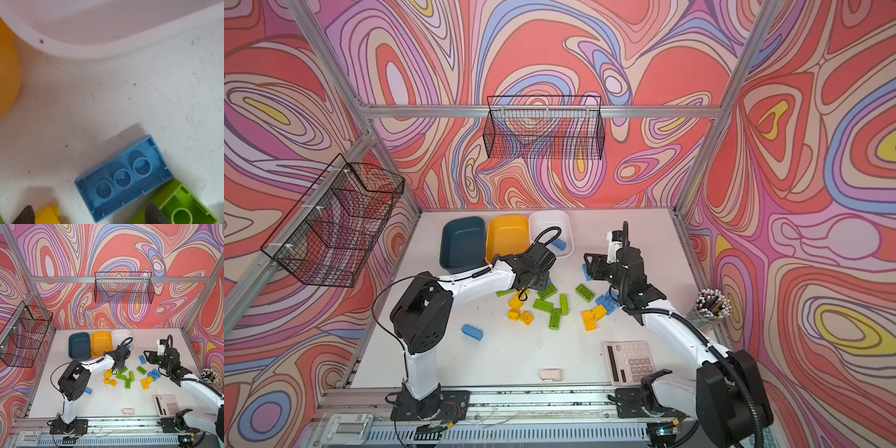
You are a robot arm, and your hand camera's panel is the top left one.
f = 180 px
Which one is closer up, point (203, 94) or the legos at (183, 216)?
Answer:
legos at (183, 216)
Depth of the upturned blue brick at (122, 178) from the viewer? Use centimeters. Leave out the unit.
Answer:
13.8
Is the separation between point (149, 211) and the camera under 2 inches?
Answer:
No
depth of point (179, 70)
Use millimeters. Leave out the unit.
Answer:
150
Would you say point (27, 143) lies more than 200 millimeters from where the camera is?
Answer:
No
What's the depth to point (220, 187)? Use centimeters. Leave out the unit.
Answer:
14.8
